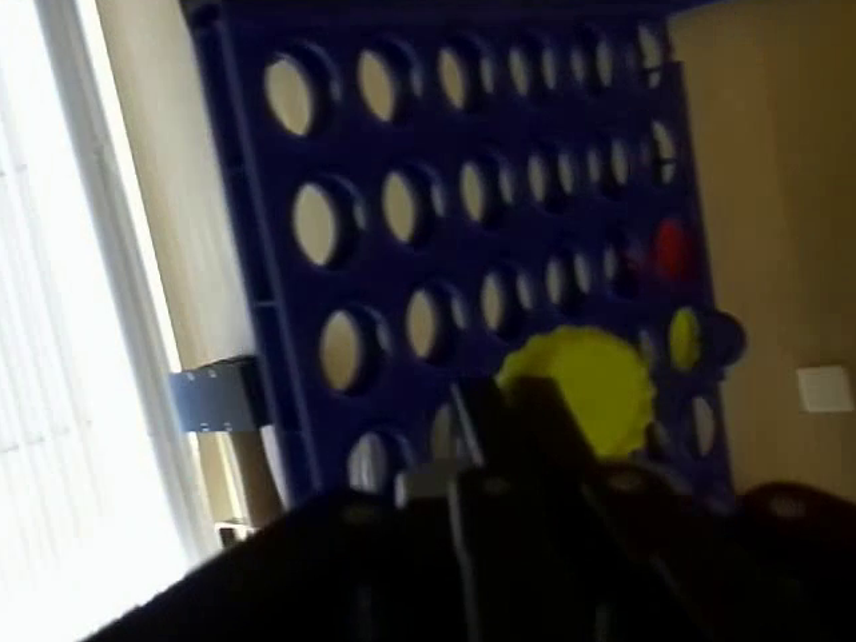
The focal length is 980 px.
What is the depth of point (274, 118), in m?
0.247
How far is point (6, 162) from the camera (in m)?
0.750
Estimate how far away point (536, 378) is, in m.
0.162
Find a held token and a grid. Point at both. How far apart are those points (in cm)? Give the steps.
Held token: pixel (601, 386), depth ≈ 16.8 cm
Grid: pixel (355, 151), depth ≈ 26.2 cm
Gap in the image plane ≈ 6.9 cm
Depth gap = 26.2 - 16.8 = 9.4 cm
Total distance = sqrt(gap in the image plane^2 + depth gap^2) = sqrt(6.9^2 + 9.4^2) = 11.7 cm
